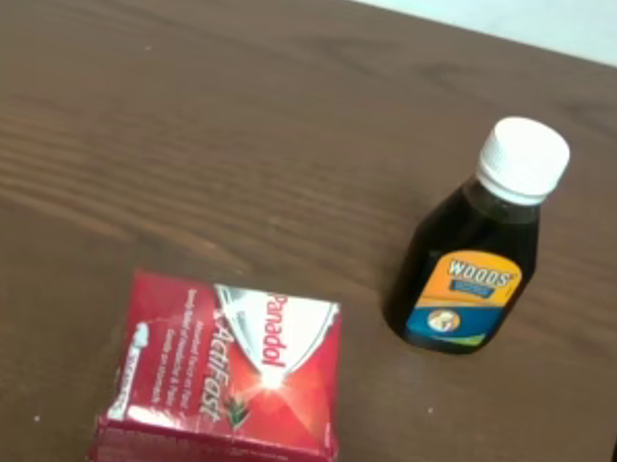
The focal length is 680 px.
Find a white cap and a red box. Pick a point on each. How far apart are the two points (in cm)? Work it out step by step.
White cap: at (526, 150), depth ≈ 25.1 cm
Red box: at (218, 417), depth ≈ 23.1 cm
Offset across the image ≈ 14.7 cm
Depth offset = 25.1 − 23.1 = 2.0 cm
Distance = √(offset across the image² + depth offset²) = √(14.7² + 2.0²) = 14.8 cm
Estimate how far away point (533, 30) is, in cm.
58.8
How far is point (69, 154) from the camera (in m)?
0.371
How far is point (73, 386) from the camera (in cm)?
26.5
